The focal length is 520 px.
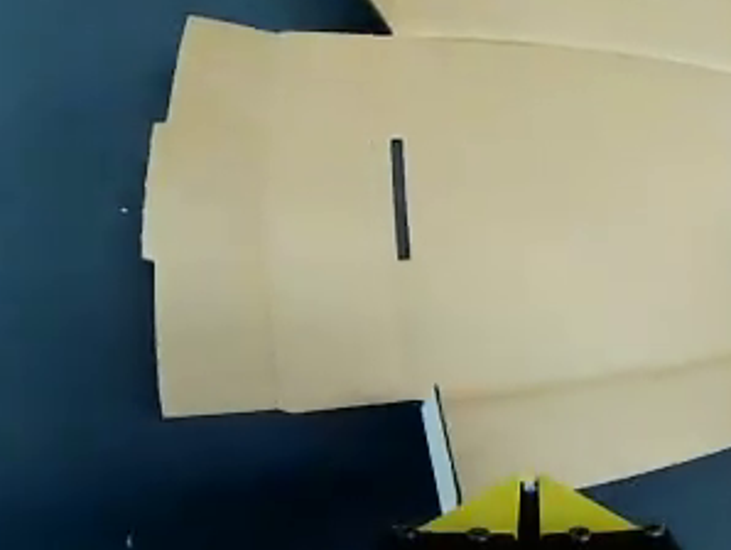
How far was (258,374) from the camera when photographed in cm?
15.9

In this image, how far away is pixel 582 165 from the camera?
0.180m

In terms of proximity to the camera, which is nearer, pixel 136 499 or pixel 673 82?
pixel 136 499

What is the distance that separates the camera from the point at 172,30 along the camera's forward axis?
7.47 inches

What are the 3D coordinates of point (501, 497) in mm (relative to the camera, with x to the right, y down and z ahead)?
(24, 43, 91)

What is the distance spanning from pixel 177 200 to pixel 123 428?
7.8 cm

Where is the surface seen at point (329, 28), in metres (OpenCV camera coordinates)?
(-0.020, -0.096, 0.190)

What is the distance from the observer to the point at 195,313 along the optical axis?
6.00 inches

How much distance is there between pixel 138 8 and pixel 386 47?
116mm

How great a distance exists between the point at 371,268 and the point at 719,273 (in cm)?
13.8

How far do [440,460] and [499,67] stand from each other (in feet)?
0.480

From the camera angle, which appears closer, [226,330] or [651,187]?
[226,330]

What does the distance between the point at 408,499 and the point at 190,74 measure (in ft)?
0.520

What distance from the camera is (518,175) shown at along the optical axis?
178 millimetres

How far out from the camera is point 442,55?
187 mm

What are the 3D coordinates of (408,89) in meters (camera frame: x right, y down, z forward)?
(0.013, -0.068, 0.184)

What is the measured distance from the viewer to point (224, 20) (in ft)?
0.625

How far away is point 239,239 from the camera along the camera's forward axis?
16.5 centimetres

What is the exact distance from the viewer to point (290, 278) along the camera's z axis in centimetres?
16.9

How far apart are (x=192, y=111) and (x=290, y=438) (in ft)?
0.360

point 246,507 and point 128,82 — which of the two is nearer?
point 246,507
